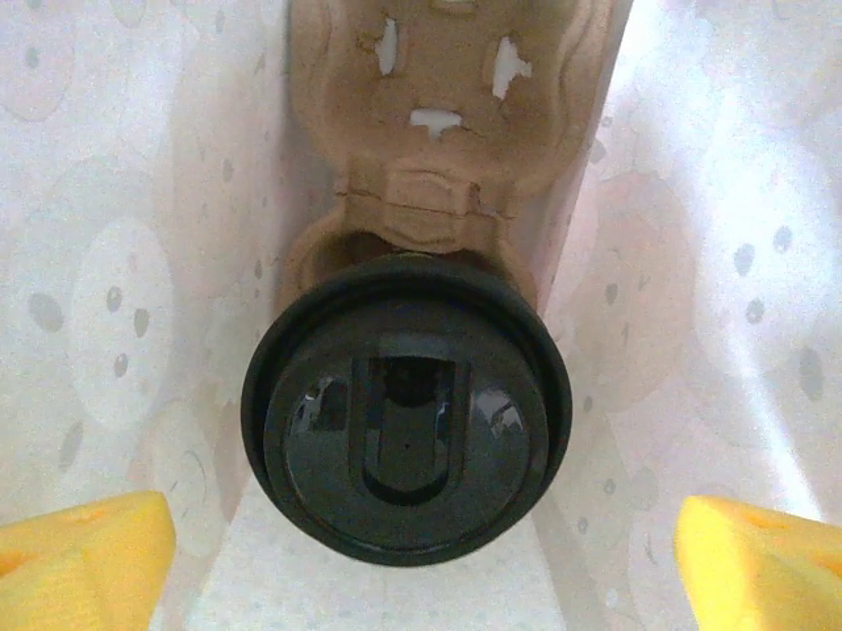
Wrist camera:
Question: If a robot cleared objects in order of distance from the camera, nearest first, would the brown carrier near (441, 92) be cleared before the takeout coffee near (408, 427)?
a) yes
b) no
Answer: b)

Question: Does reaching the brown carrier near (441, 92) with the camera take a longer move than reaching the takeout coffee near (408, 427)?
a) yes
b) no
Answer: a)

